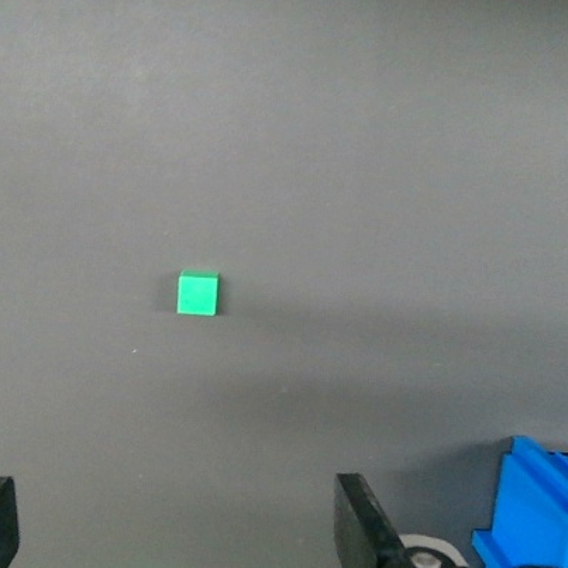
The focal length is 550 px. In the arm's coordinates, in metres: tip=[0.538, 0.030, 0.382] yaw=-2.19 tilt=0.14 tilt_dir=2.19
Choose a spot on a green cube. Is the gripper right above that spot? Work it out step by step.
Green cube: pixel (199, 285)
Going straight down, the gripper lands at: (217, 288)
Gap right in the image ≈ -0.018 m
Gap up in the image ≈ 0.002 m
Image right, in the arm's axes = (cos(yaw), sin(yaw)) = (cos(-2.19), sin(-2.19)) = (-0.580, -0.814)
Image up, in the arm's axes = (-sin(yaw), cos(yaw)) = (0.814, -0.580)
Move = gap right × image right + gap up × image up = -0.018 × (-0.580, -0.814) + 0.002 × (0.814, -0.580) = (0.012, 0.013) m
Target = tip + move = (0.538, 0.030) + (0.012, 0.013) = (0.550, 0.043) m
Distance to move = √(0.012² + 0.013²) = 0.018 m
Lined up (within 0.02 m)? 0.018 < 0.02, so yes
